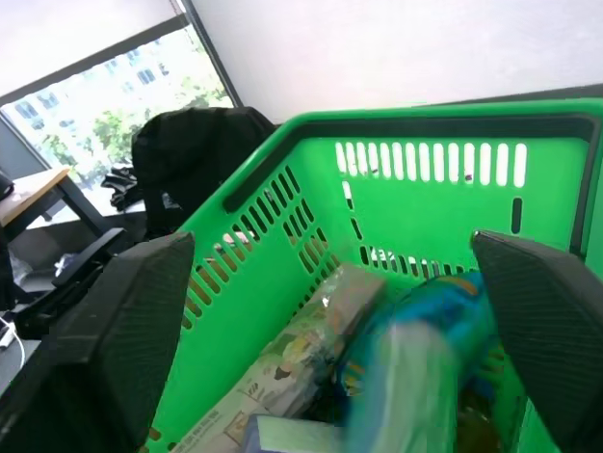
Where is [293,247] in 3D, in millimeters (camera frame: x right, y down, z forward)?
(-8, 20, 373)

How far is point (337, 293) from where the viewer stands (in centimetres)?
35.7

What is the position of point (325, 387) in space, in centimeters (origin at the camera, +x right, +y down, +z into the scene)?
(1.9, 13.0, 30.4)

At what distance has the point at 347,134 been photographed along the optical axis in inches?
12.52

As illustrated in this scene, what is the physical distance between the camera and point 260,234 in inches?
13.50

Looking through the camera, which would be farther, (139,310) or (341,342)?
(341,342)

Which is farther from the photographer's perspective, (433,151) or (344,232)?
(344,232)

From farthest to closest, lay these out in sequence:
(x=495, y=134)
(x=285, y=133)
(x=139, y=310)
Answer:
1. (x=285, y=133)
2. (x=495, y=134)
3. (x=139, y=310)

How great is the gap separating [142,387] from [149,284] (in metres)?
0.019

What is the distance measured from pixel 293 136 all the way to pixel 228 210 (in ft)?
0.307

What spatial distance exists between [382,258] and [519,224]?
5.78 inches

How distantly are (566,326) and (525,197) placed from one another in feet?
0.676

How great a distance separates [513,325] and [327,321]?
0.259 metres

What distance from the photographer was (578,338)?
64 millimetres

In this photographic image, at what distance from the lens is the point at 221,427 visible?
28.3 cm

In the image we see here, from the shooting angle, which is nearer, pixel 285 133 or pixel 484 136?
pixel 484 136

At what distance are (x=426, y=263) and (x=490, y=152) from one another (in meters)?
0.132

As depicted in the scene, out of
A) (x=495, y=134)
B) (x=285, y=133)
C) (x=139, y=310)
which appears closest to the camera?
(x=139, y=310)

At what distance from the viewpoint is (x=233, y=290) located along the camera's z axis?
0.327 metres

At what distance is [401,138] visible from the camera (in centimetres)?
28.1

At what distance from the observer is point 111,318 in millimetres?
62

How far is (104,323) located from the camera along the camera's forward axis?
6.2 centimetres

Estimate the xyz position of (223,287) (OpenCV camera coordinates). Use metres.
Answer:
(-0.065, 0.051, 0.320)
